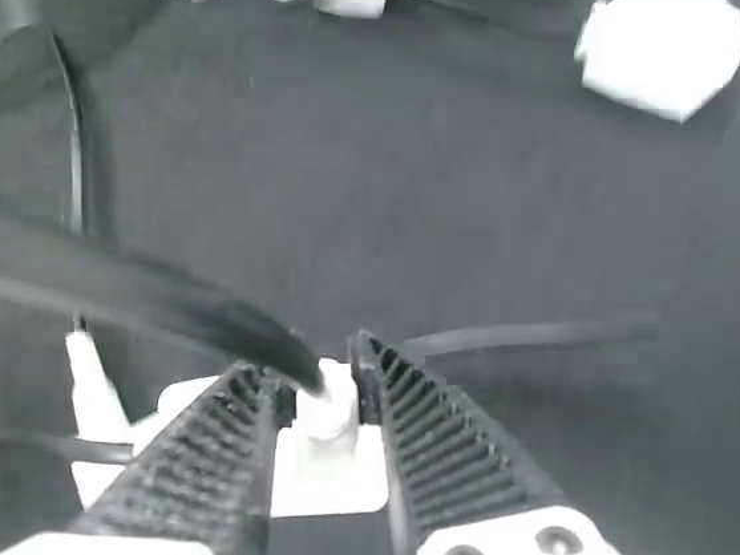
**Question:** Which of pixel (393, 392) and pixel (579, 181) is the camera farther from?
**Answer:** It would be pixel (579, 181).

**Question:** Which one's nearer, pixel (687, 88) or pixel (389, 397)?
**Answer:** Pixel (389, 397) is the nearer one.

